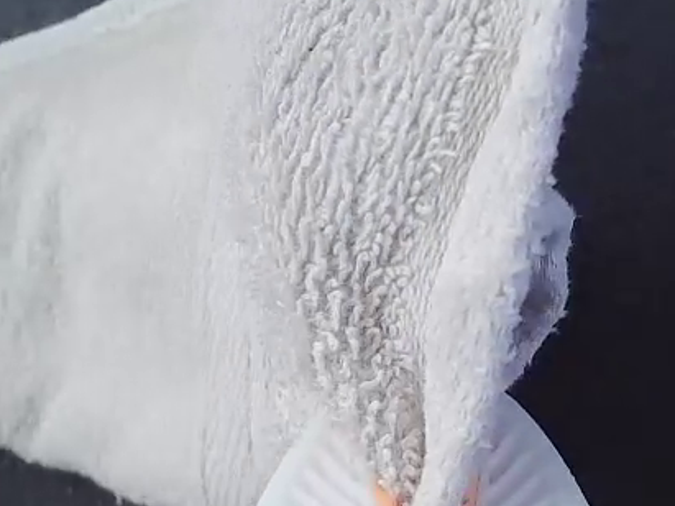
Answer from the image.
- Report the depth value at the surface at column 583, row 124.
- Roughly 0.22 metres.
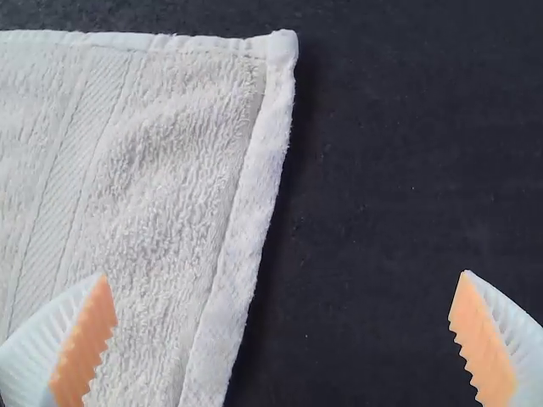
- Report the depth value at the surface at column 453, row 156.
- Roughly 0.17 metres.
